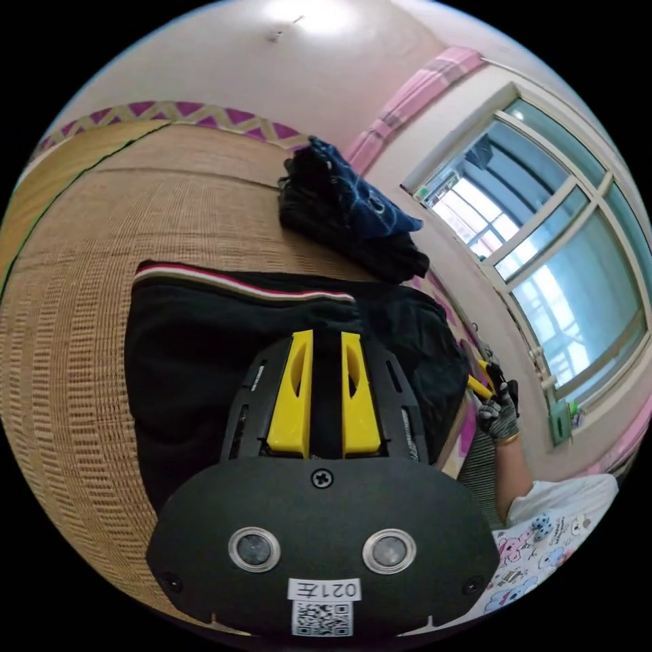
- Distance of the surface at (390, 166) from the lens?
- 124.4 cm.
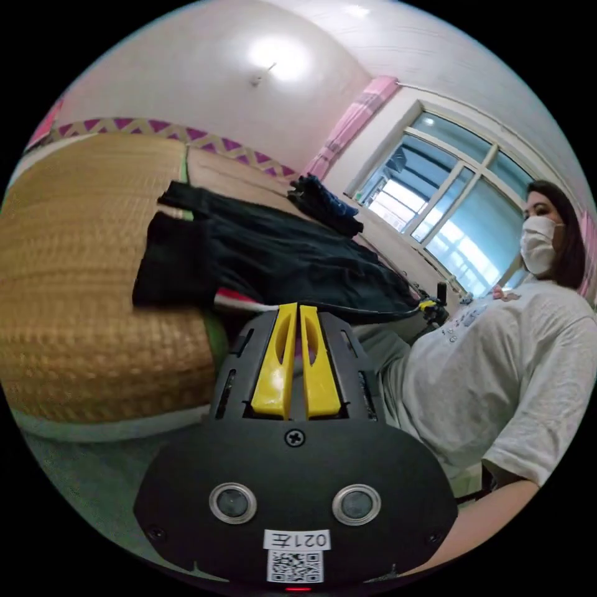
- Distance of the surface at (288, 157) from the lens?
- 187.5 cm.
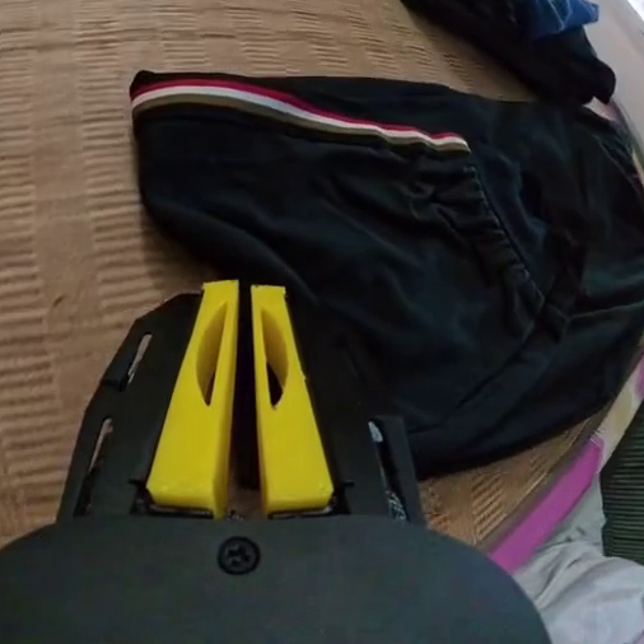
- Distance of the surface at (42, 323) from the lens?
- 14.7 cm.
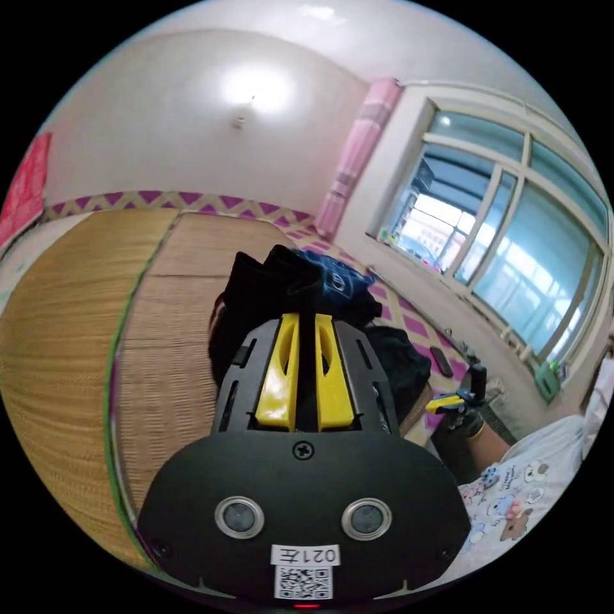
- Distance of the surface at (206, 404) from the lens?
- 31.5 cm.
